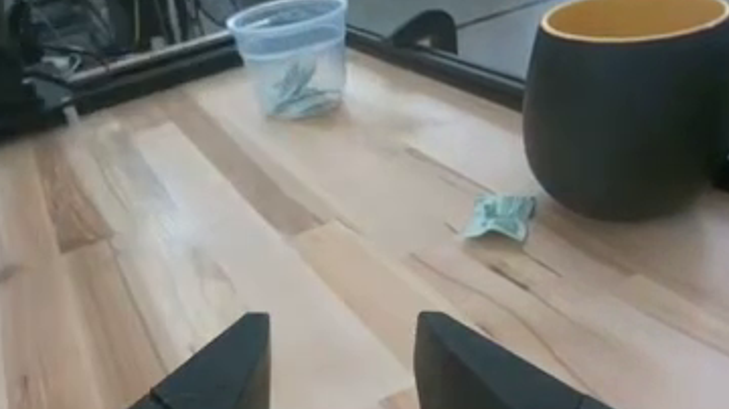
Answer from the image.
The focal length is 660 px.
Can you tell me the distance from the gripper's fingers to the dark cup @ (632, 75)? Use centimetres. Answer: 26.7
